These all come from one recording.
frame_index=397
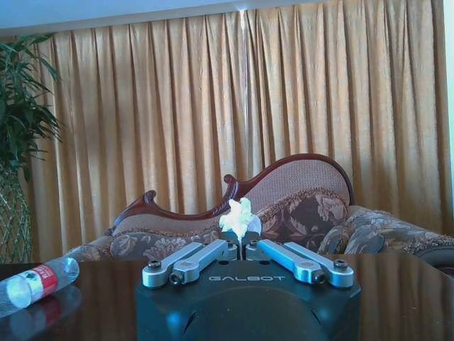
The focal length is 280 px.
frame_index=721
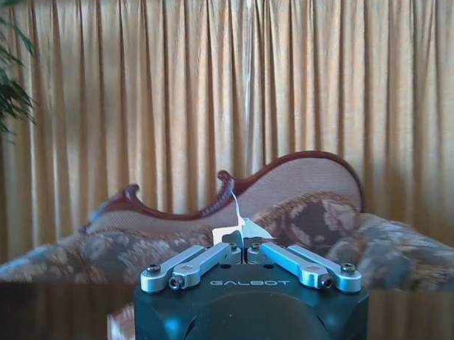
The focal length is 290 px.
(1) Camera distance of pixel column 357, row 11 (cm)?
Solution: 218
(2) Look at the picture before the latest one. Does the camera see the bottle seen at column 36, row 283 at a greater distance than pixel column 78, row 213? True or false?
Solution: false
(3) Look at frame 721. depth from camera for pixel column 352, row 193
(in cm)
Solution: 162
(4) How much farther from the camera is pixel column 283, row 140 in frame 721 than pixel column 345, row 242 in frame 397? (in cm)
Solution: 104
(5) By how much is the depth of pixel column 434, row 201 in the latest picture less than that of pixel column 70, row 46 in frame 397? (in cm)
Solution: 34
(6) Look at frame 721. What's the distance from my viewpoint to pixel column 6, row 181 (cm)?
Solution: 238
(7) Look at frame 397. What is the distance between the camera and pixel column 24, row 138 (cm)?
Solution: 191
